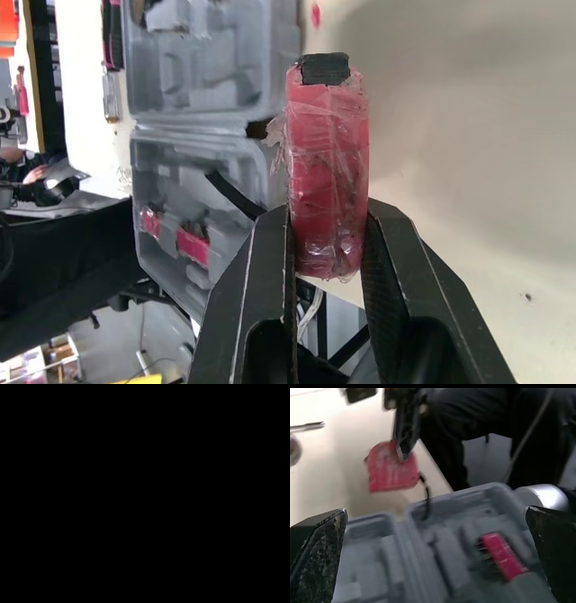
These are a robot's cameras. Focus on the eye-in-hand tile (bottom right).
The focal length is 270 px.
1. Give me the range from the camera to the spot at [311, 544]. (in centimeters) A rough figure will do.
7
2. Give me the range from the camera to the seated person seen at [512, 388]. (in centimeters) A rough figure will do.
92
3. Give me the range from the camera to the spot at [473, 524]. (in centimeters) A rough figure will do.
26
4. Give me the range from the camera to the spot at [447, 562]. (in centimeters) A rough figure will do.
23
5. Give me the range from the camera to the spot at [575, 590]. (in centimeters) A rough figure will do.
8
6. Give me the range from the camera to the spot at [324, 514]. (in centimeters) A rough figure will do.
9
